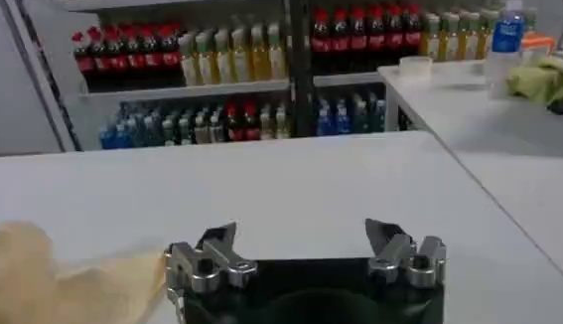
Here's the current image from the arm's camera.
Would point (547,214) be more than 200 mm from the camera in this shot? Yes
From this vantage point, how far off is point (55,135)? 2200 mm
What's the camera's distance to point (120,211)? 471 mm
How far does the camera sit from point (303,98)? 1285 mm
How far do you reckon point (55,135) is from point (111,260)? 2248 mm
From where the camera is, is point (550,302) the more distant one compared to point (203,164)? No
